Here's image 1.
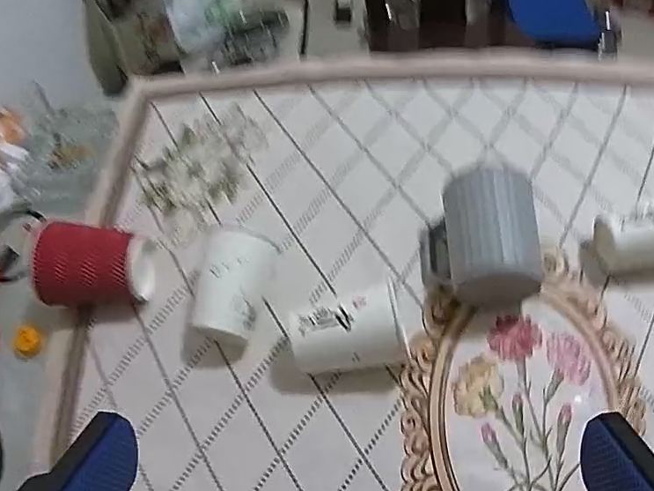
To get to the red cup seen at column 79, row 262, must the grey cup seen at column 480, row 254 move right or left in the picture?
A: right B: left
B
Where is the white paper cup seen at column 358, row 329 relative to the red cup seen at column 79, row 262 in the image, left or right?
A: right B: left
A
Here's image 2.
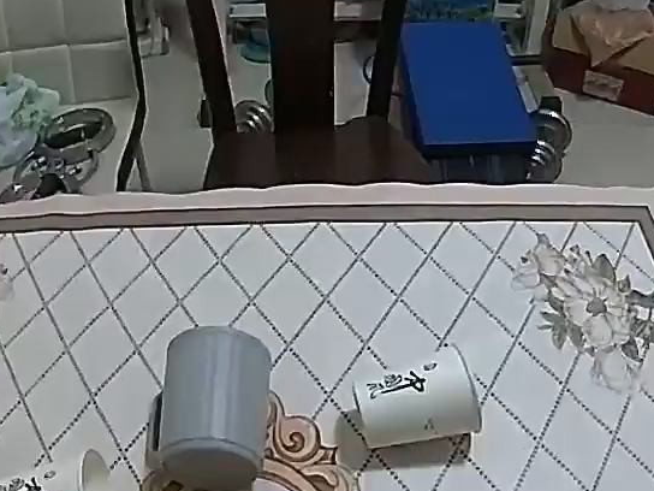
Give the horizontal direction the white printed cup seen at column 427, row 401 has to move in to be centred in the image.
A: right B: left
B
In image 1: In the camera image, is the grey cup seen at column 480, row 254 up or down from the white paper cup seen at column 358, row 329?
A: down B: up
B
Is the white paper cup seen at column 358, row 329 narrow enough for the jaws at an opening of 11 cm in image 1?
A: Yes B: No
A
